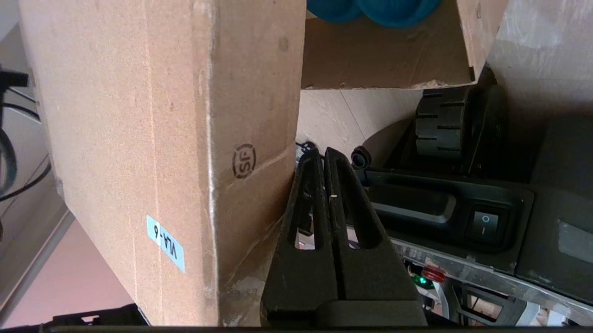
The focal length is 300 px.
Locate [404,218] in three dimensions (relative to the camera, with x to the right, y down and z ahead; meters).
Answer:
(0.111, 0.053, 0.309)

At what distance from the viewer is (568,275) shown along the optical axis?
0.748 ft

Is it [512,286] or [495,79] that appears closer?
[512,286]

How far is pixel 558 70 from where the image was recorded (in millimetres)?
334

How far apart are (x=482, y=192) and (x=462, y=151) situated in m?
0.069

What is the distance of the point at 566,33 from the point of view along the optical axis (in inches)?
11.91

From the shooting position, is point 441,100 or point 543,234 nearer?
point 543,234

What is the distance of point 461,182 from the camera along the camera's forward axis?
11.59 inches

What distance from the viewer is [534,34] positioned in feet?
1.044

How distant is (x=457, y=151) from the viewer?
33.6 centimetres

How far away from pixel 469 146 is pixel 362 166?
123 millimetres

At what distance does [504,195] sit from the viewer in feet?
0.883

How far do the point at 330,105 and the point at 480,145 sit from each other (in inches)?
12.94

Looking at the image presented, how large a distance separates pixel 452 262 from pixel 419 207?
57mm

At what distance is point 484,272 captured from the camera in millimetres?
254

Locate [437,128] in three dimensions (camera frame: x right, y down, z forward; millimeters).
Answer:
(162, -45, 346)

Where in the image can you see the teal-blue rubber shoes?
(370, 9)
